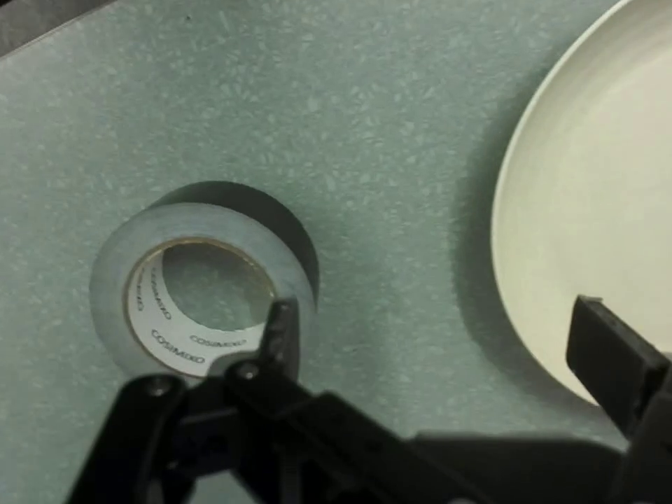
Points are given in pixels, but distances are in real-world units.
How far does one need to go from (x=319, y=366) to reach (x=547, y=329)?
0.139 m

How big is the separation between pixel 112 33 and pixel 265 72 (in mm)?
82

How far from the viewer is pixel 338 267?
1.006ft

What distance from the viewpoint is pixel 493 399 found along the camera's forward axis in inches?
13.06

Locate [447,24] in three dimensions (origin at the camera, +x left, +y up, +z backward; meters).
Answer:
(-0.057, 0.116, -0.262)

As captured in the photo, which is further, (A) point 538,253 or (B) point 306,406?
(A) point 538,253

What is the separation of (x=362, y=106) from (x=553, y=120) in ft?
0.322

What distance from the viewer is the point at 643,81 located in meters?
0.263

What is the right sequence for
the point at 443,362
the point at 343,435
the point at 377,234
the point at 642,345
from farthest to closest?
1. the point at 443,362
2. the point at 377,234
3. the point at 642,345
4. the point at 343,435

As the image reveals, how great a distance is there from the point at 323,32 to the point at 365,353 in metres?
0.189

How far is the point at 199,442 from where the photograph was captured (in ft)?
0.365

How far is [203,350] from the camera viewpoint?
30.0cm

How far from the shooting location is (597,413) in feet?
1.087

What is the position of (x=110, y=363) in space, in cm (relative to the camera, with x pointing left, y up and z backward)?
(14.7, -7.3, -33.5)

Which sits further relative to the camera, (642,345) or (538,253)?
(538,253)

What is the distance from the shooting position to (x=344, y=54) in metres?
0.269

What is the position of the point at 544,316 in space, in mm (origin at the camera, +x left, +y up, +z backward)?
(-119, -37, -293)

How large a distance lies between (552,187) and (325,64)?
5.49 inches

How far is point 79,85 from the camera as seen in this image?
0.914 ft

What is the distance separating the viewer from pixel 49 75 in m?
0.278

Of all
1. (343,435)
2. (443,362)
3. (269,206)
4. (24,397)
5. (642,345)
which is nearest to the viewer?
(343,435)

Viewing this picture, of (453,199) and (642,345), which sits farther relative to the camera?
(453,199)

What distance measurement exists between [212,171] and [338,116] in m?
0.078
